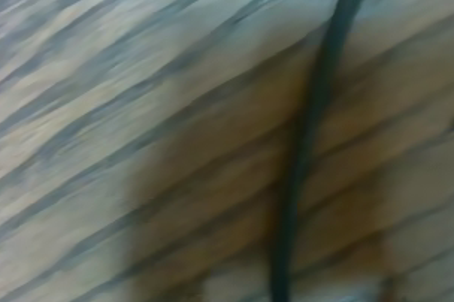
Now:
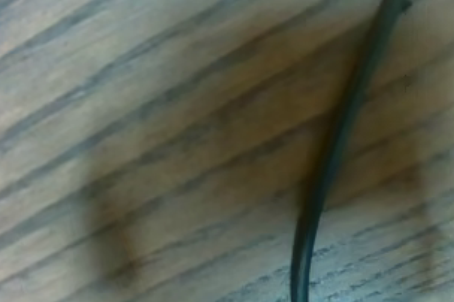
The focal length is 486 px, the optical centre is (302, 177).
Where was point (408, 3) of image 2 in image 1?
out of view
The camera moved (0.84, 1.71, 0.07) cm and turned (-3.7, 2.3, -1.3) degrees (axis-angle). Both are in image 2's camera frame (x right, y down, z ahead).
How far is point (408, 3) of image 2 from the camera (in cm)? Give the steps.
Match in image 1: out of view, so can't triangulate
Depth: about 9.3 cm
